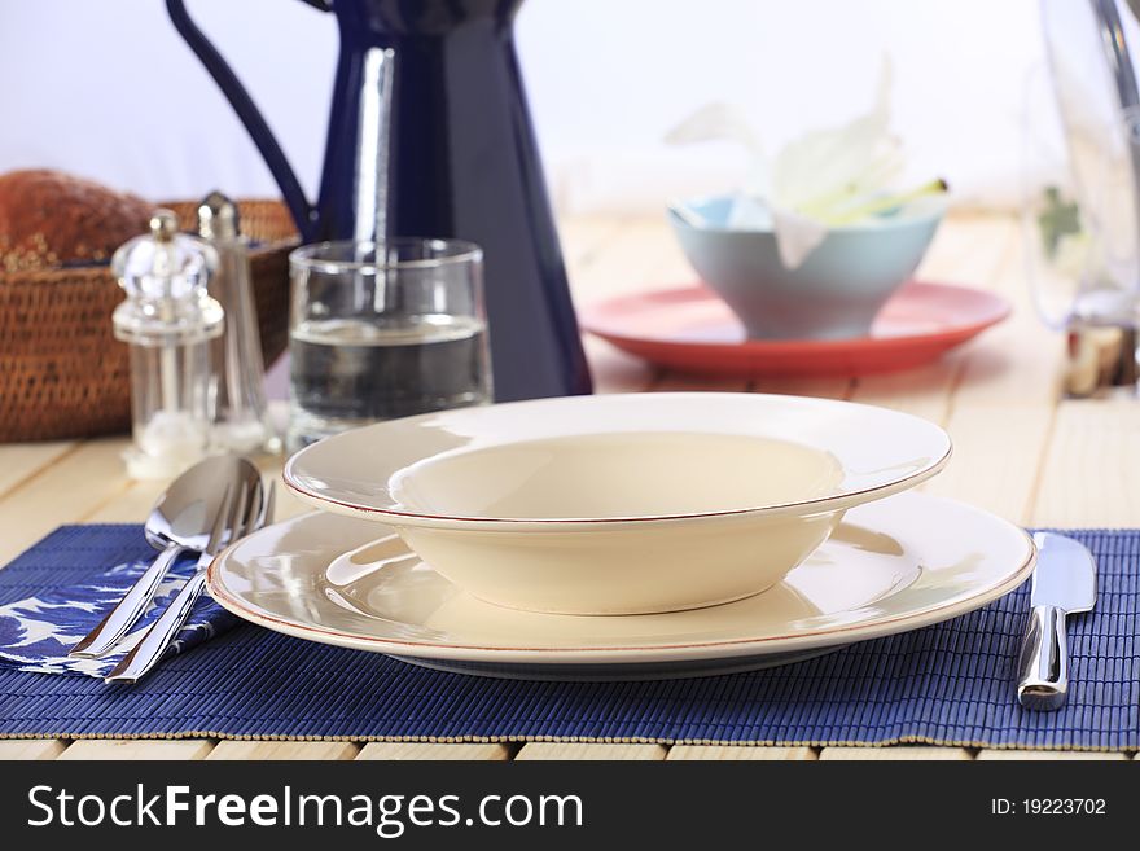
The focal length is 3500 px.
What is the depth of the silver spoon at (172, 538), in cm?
131.7
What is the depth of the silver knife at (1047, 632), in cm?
120.7
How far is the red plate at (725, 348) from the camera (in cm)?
161.1
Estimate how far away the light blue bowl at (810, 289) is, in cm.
159.4
